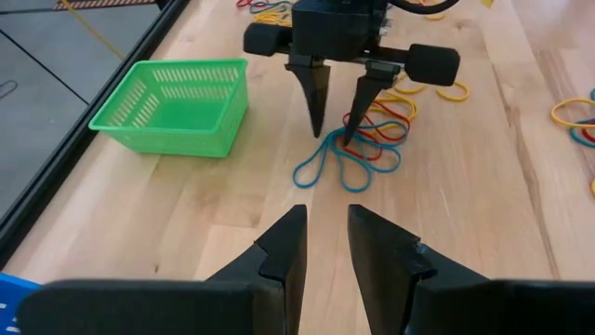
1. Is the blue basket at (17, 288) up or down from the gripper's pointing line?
Down
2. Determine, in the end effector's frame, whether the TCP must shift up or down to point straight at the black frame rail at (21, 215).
Down
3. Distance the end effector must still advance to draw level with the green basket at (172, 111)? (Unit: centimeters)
~29.7 centimeters
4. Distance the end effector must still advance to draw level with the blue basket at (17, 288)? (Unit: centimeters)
~8.6 centimeters
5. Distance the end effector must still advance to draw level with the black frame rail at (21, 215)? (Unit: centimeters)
~18.0 centimeters
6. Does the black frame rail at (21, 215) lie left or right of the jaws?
Left
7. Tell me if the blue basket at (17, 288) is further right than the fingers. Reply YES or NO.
NO
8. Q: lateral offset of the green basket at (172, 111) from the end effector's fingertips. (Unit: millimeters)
Left: 177 millimeters
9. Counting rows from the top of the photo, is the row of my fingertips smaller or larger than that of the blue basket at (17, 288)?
Smaller
